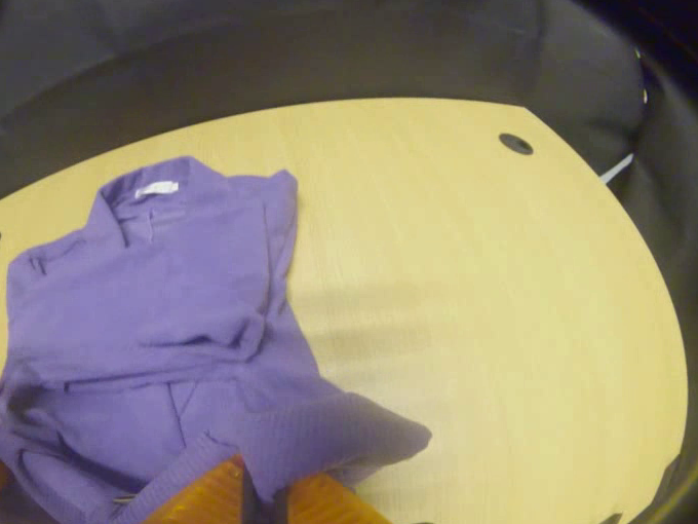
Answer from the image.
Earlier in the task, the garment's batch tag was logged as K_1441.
Q: Distance between the surface at (47, 135) and the small white neck label at (156, 189) please
Use millimeters. Just the number.
A: 298
Q: What distance is the surface at (97, 106) from the camera at? Use millimeters. Just the number.
A: 339
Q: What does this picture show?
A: A purple collared garment lies partly folded on a pale wooden table, with orange gripper fingers at its lower edge.
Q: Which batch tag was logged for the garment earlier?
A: K_1441
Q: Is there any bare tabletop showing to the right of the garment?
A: Yes, there is.
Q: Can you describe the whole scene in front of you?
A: A purple garment with a collar and ribbed edging is spread, partly folded, over the left side of a light wood-look table. Your orange gripper fingers are at the bottom of the view, by the ribbed part of the fabric. The rest of the tabletop is mostly clear, with a dark round fitting near the far right and dark surroundings beyond the table.
